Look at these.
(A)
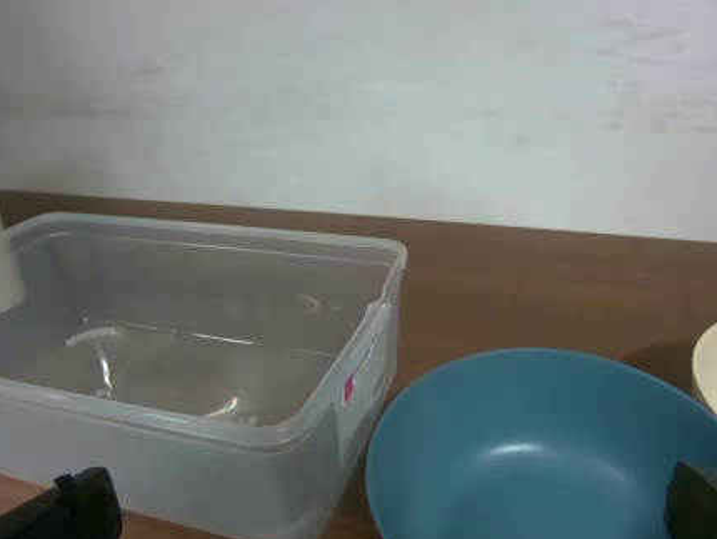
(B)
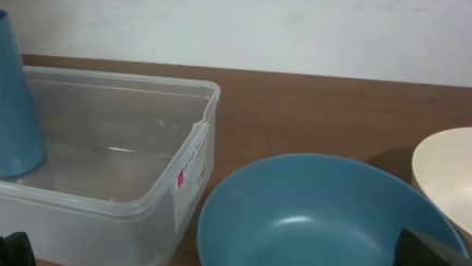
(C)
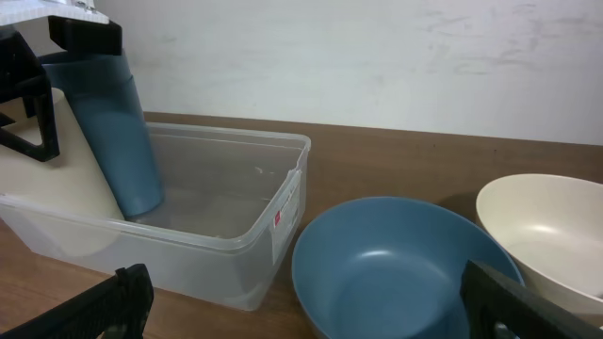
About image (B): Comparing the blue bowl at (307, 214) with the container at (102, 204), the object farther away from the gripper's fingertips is the blue bowl.
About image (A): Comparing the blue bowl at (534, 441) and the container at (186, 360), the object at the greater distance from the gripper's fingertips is the container.
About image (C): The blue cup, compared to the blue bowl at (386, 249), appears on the left side in the image.
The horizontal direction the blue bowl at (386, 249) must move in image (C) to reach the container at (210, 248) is left.
